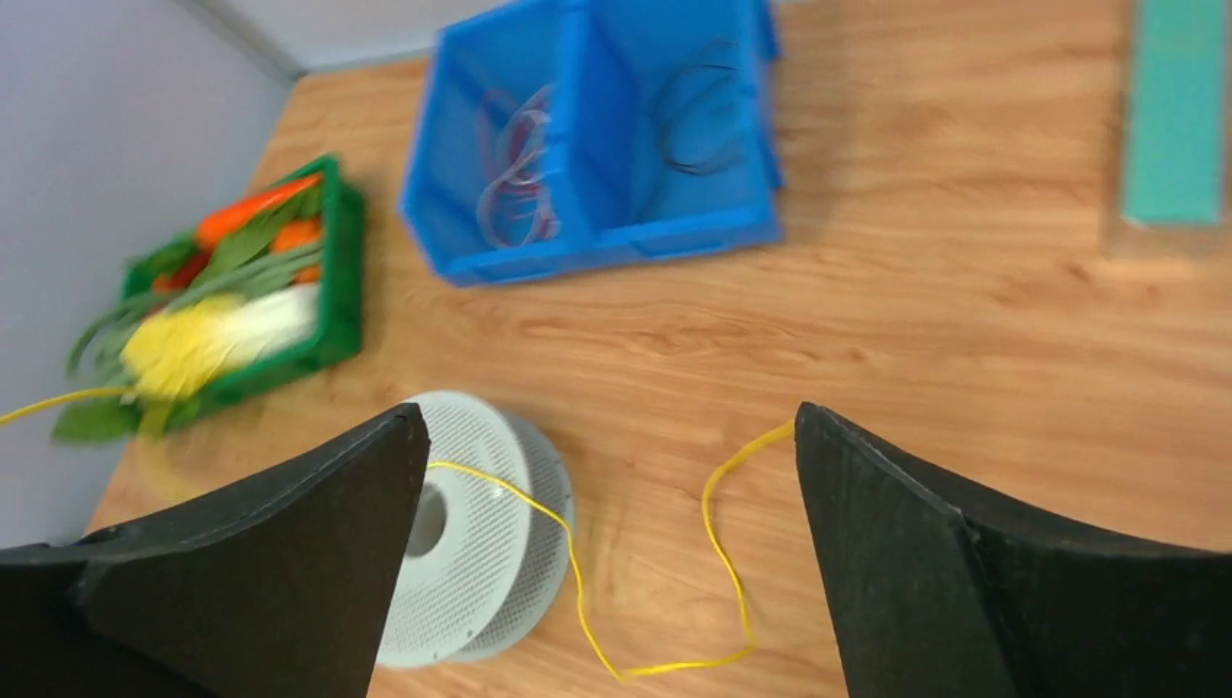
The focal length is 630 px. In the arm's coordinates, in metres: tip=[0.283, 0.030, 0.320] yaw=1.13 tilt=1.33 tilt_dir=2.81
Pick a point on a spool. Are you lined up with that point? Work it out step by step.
Spool: at (465, 538)
Going straight down, the gripper lands at: (794, 554)
Gap right in the image: about -0.215 m
Gap up in the image: about 0.013 m
Image right, in the arm's axes = (cos(yaw), sin(yaw)) = (cos(1.13), sin(1.13)) = (0.427, 0.904)
Image up, in the arm's axes = (-sin(yaw), cos(yaw)) = (-0.904, 0.427)
Move = gap right * image right + gap up * image up = -0.215 * (0.427, 0.904) + 0.013 * (-0.904, 0.427) = (-0.104, -0.189) m
Target = tip + move = (0.283, 0.030) + (-0.104, -0.189) = (0.179, -0.159) m
Distance to move = sqrt((-0.104)^2 + (-0.189)^2) = 0.216 m
Lined up (within 0.02 m)? 0.216 >= 0.02, so no
